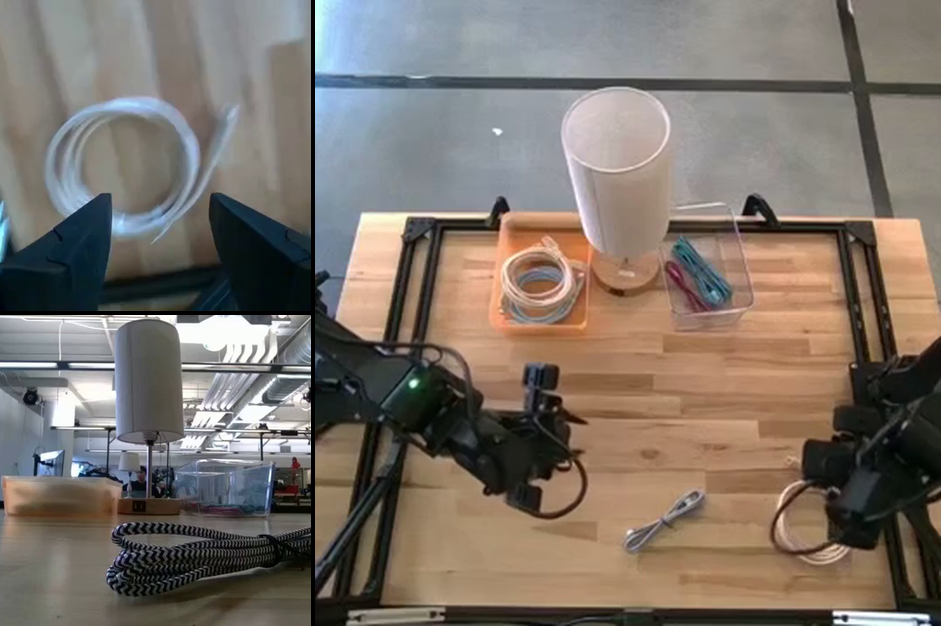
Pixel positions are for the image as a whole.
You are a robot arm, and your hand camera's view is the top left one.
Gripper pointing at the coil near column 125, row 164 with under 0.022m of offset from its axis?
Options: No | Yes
No
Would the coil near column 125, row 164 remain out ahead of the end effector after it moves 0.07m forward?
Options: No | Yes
Yes
